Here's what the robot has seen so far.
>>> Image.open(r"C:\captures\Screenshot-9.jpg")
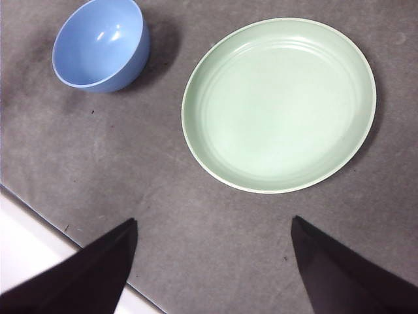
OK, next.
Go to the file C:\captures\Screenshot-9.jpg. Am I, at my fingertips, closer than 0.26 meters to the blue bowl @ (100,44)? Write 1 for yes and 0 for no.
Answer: 0
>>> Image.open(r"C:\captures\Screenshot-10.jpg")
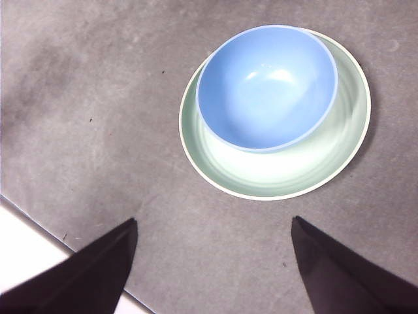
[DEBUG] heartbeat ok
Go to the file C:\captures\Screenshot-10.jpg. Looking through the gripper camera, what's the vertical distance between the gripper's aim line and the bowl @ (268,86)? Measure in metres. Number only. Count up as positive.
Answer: 0.023
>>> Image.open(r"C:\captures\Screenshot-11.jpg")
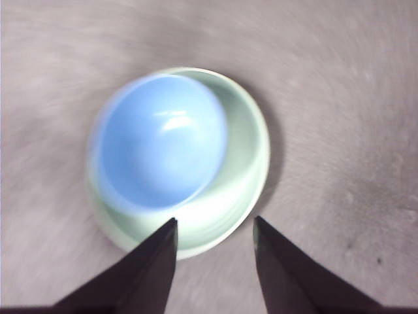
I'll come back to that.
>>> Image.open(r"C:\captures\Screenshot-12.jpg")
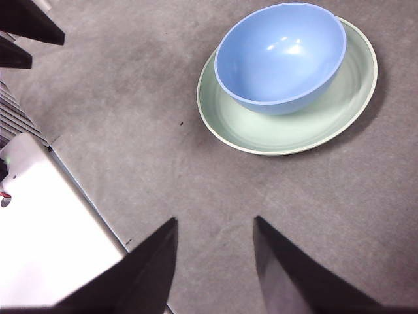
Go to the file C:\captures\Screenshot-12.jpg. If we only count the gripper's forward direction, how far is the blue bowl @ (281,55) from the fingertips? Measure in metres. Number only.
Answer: 0.273
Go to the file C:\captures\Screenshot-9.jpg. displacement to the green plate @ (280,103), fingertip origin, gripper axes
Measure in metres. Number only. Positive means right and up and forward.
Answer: 0.074, 0.008, 0.226
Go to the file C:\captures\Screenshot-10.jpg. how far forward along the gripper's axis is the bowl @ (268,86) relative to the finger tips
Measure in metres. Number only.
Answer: 0.254
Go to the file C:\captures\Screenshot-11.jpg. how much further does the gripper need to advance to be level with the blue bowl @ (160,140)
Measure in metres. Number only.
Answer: 0.203
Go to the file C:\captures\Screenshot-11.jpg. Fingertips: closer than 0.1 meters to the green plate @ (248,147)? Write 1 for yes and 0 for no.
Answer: 0
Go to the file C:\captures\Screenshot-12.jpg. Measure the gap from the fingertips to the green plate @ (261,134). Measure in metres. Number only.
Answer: 0.225
